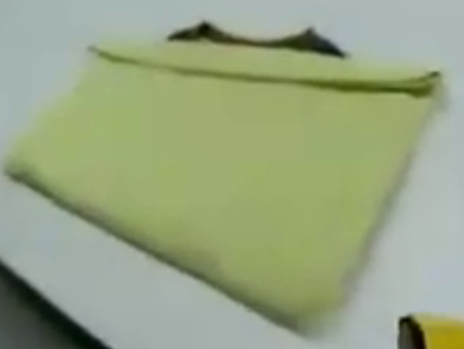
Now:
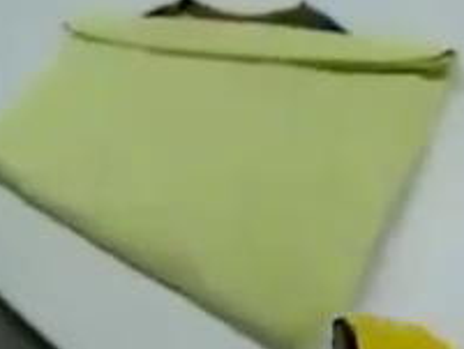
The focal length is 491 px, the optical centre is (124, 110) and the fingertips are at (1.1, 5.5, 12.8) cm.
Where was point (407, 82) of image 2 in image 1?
[396, 99]
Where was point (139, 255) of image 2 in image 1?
[164, 248]
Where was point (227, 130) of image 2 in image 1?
[241, 141]
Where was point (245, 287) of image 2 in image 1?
[258, 275]
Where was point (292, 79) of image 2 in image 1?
[296, 97]
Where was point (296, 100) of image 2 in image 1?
[301, 115]
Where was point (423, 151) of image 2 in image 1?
[408, 163]
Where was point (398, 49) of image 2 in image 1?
[389, 71]
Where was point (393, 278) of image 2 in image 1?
[382, 273]
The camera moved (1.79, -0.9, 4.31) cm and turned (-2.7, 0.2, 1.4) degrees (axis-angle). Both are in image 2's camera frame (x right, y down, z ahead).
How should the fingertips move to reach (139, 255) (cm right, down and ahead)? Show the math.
Match in image 1: (164, 248)
Lens distortion: small
Without the rotation = (164, 248) rotated by (2.7, -0.2, -1.4) degrees = (165, 222)
Parallax in y = 222 − 255 = -33 px
Pixels from centre = 222 − 110 = 112 px
Depth = (focal length × move down − pixels from centre × move ahead) / parallax = (491 × (-0.9) − 112 × 4.31) / (-33) = (-441.9 − 482.72) / (-33) = -924.62 / (-33) = 28.0 cm
Right of the camera ≈ 0.9 cm
Down from the camera ≈ 8.5 cm
From the fingertips = (right, down, depth) − fingertips = (0.9, 8.5, 28.0) − (1.1, 5.5, 12.8) = (-0.2, 3.0, 15.2) cm
Between the fingers? no
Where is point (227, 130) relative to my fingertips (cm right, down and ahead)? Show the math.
Match in image 1: (241, 141)
Lens distortion: small
Without the rotation = (241, 141) rotated by (2.7, -0.2, -1.4) degrees = (239, 115)
Parallax in y = 115 − 130 = -15 px
Pixels from centre = 115 − 110 = 5 px
Depth = (focal length × move down − pixels from centre × move ahead) / parallax = (491 × (-0.9) − 5 × 4.31) / (-15) = (-441.9 − 21.55) / (-15) = -463.45 / (-15) = 30.9 cm
Right of the camera = (x − centre x) × depth / focal length = (227 − 124) × 30.9 / 491 = 6.5 cm
Down from the camera = (y − centre y) × depth / focal length = (130 − 110) × 30.9 / 491 = 1.3 cm
From the fingertips = (right, down, depth) − fingertips = (6.5, 1.3, 30.9) − (1.1, 5.5, 12.8) = (5.4, -4.2, 18.1) cm
Between the fingers? no
